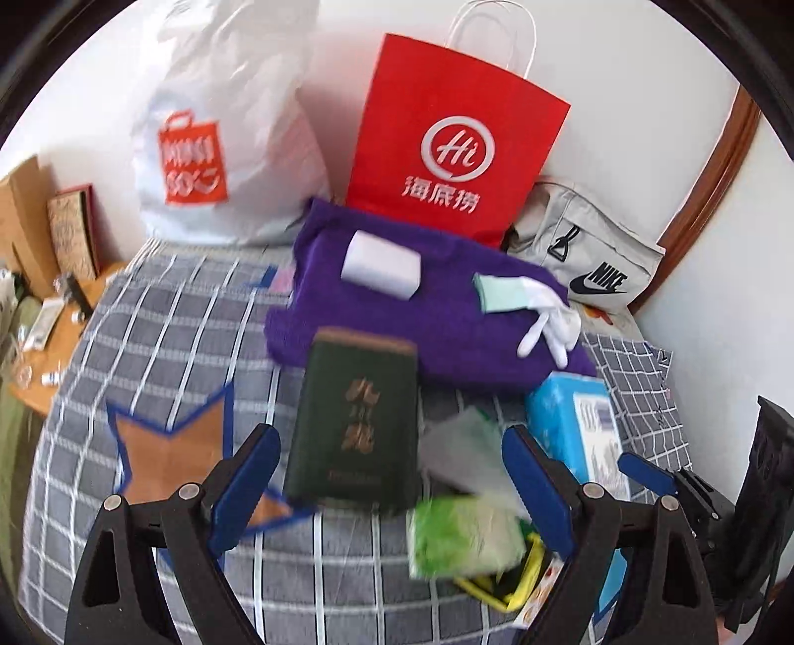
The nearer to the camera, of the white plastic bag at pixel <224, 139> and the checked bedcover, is the white plastic bag.
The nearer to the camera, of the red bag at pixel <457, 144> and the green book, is the green book.
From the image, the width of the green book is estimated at 8 centimetres.
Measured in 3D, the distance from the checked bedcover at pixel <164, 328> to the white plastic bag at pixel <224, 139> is 19 centimetres.
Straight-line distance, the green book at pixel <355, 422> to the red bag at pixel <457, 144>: 31 centimetres.
